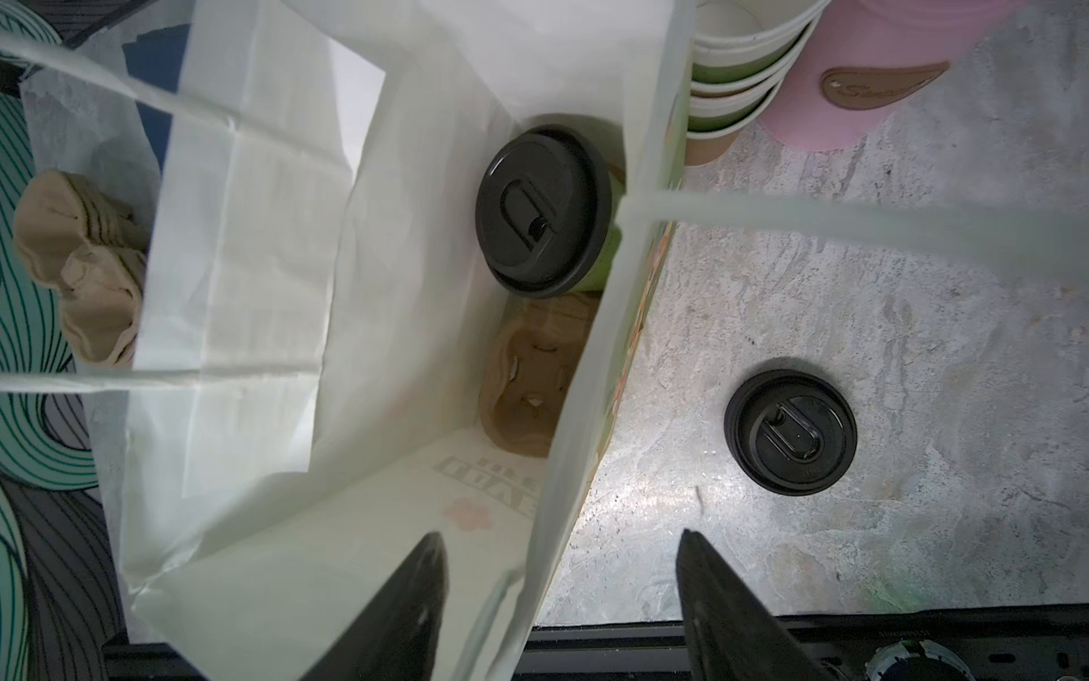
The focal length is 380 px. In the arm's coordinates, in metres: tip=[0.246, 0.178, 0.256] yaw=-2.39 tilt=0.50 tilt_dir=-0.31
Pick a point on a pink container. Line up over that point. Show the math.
Pink container: pixel (871, 34)
Going straight down, the gripper lands at: (556, 554)
Error right in the image ≈ 0.121 m
Error up in the image ≈ 0.180 m
Image right, in the arm's axes = (cos(yaw), sin(yaw)) = (cos(-2.39), sin(-2.39)) = (-0.731, -0.683)
Image up, in the arm's axes = (-sin(yaw), cos(yaw)) = (0.683, -0.731)
Move = error right * image right + error up * image up = 0.121 * (-0.731, -0.683) + 0.180 * (0.683, -0.731) = (0.034, -0.214) m
New position = tip + move = (0.246, 0.178) + (0.034, -0.214) = (0.280, -0.036) m
Distance to move = sqrt(0.034^2 + (-0.214)^2) = 0.217 m
Lined up already (within 0.02 m)? 0.217 >= 0.02, so no
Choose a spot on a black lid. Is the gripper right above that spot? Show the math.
Black lid: pixel (792, 436)
Going straight down, the gripper lands at: (556, 554)
Error right in the image ≈ 0.120 m
Error up in the image ≈ -0.026 m (measured parallel to the ground, though from here the point appears above the landing spot)
Image right, in the arm's axes = (cos(yaw), sin(yaw)) = (cos(-2.39), sin(-2.39)) = (-0.731, -0.683)
Image up, in the arm's axes = (-sin(yaw), cos(yaw)) = (0.683, -0.731)
Move = error right * image right + error up * image up = 0.120 * (-0.731, -0.683) + (-0.026) * (0.683, -0.731) = (-0.105, -0.063) m
New position = tip + move = (0.246, 0.178) + (-0.105, -0.063) = (0.141, 0.115) m
Distance to move = sqrt((-0.105)^2 + (-0.063)^2) = 0.122 m
Lined up (within 0.02 m)? 0.122 >= 0.02, so no
